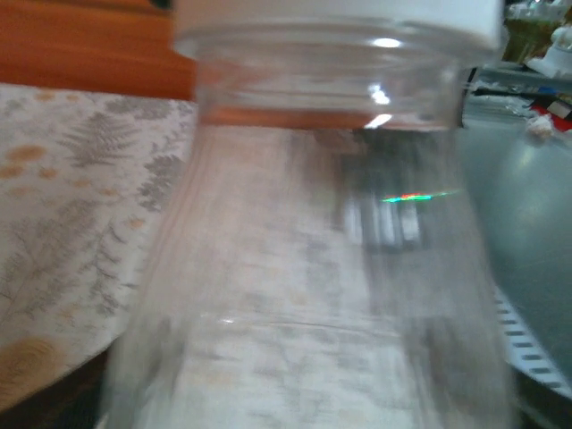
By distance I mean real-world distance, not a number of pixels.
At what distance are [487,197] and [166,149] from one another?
43.9 centimetres

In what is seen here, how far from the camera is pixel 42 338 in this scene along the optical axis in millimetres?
241

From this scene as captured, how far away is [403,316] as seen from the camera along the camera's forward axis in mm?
297

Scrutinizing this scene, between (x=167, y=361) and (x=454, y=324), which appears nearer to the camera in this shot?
(x=167, y=361)

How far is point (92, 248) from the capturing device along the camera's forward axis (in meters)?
0.311

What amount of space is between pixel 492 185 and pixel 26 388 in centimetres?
56.5

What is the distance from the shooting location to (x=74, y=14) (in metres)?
0.540

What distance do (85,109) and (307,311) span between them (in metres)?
0.459

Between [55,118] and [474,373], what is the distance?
578 mm

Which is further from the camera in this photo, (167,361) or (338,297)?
(338,297)

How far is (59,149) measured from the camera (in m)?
0.427

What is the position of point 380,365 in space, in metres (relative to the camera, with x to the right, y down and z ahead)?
(0.070, 0.114, 0.260)

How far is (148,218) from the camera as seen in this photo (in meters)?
0.352

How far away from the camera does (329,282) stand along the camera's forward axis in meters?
0.318

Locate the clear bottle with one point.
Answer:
[313,295]

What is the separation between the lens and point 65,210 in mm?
344

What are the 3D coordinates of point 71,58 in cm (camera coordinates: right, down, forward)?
(-35.9, -25.9, 57.5)

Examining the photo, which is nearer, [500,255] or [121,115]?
[500,255]
